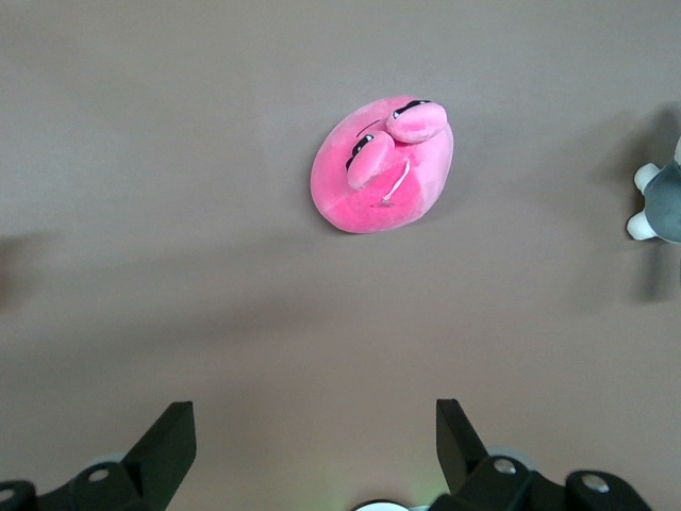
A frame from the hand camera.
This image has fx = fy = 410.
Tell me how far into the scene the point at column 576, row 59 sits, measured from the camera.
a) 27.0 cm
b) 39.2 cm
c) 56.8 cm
c
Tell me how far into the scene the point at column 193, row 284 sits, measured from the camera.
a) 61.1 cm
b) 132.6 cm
a
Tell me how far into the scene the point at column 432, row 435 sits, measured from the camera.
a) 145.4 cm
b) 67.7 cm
b
